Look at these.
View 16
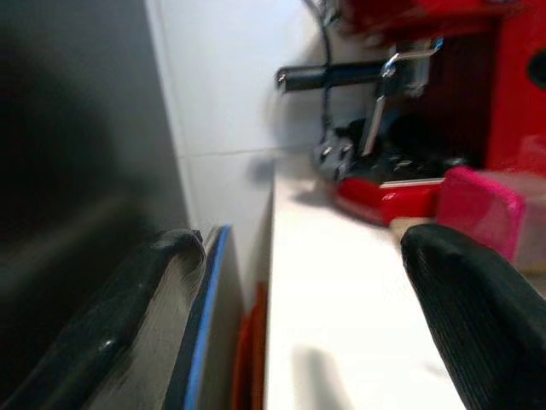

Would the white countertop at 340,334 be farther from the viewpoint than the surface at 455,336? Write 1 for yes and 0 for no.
1

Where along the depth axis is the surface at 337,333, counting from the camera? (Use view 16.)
~0.212 m

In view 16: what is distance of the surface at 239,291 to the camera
~0.651 m

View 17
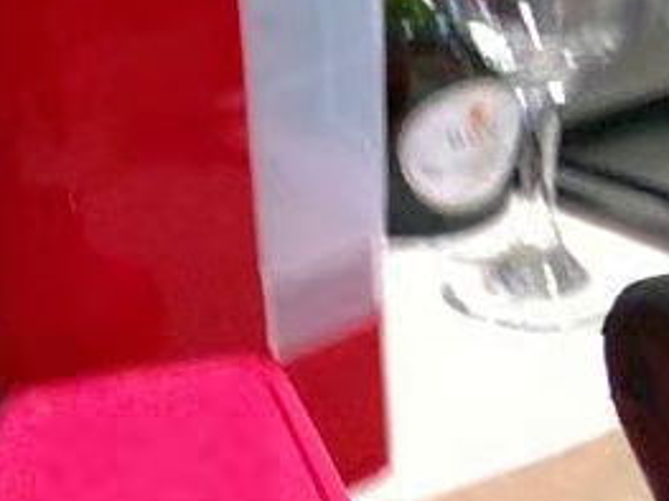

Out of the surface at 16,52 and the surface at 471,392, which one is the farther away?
the surface at 471,392

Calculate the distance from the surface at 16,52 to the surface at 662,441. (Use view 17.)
~0.144 m

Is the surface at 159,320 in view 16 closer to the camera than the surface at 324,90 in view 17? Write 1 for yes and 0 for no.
1

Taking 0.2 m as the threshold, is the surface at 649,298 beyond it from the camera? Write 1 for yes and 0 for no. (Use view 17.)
0

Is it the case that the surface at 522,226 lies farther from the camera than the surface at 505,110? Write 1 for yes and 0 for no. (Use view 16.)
0

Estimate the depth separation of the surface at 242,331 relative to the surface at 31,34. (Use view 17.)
~0.053 m

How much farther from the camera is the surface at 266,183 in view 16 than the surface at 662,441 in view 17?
0.500 m

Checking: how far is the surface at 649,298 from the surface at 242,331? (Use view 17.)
~0.156 m

